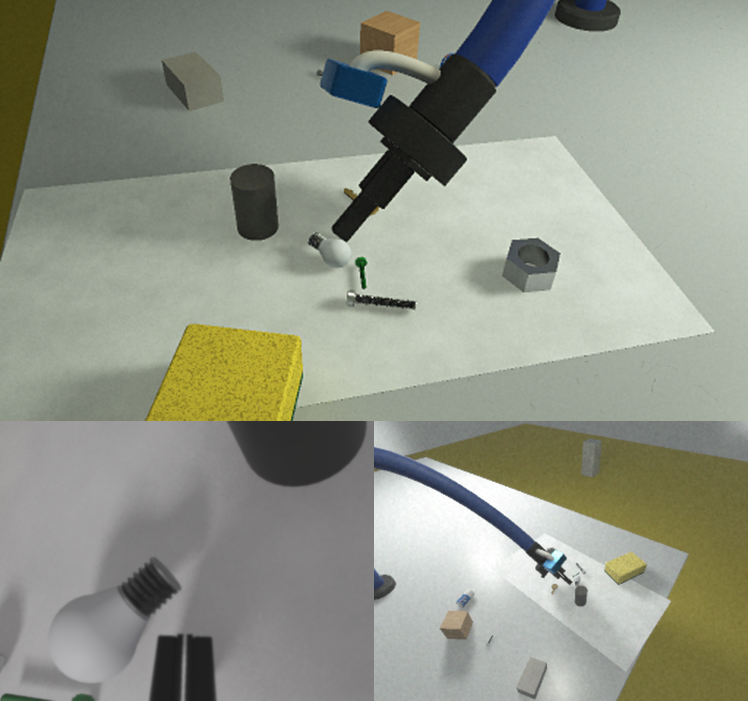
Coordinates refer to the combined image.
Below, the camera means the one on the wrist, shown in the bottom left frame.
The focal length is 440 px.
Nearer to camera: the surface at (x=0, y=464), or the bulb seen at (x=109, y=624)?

the bulb seen at (x=109, y=624)

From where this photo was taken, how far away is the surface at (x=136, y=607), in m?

0.110 meters

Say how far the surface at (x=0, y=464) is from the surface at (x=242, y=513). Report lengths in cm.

10.3 centimeters

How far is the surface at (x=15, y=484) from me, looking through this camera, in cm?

16.4 centimeters

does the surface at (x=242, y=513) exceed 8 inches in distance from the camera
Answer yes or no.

no

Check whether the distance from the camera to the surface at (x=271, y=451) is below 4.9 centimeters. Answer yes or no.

no

